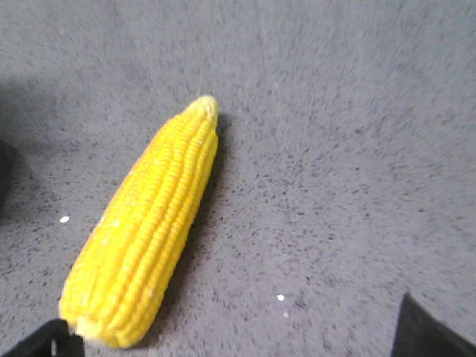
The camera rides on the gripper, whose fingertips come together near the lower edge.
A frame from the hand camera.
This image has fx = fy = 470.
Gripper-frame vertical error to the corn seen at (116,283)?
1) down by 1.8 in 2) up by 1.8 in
1) down by 1.8 in
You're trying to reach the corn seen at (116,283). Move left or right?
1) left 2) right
1) left
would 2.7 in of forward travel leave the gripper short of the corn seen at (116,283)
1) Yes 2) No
1) Yes
